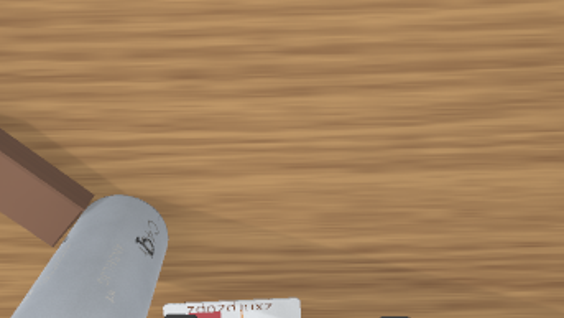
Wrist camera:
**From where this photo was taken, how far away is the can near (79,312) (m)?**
about 0.170 m

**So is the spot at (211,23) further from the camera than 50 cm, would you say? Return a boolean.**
false

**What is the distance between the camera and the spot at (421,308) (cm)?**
about 30.0 cm

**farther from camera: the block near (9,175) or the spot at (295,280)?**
the spot at (295,280)

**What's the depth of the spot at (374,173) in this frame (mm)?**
about 260 mm

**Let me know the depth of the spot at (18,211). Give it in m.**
about 0.232 m

